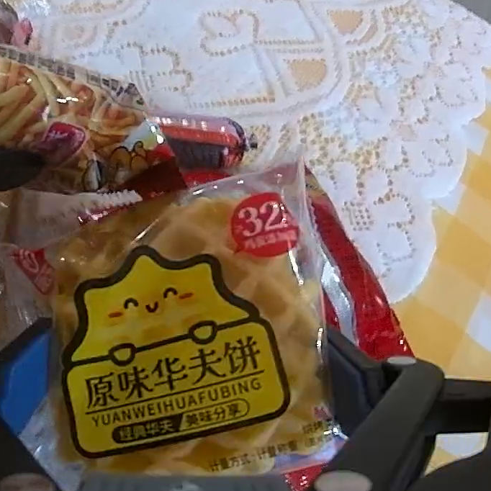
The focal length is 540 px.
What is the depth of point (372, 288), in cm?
20.2
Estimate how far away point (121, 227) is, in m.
0.14
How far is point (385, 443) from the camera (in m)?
0.07
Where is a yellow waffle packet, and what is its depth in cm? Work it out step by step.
Pixel: (184, 301)
Endpoints: (56, 339), (323, 313)
Span in the image = √((323 - 56)² + (339 - 313)²) = 268 px
Actual span ≈ 6.4 cm
Depth = focal length × actual span / span in the image = 540 × 6.4 / 268 = 12.9 cm
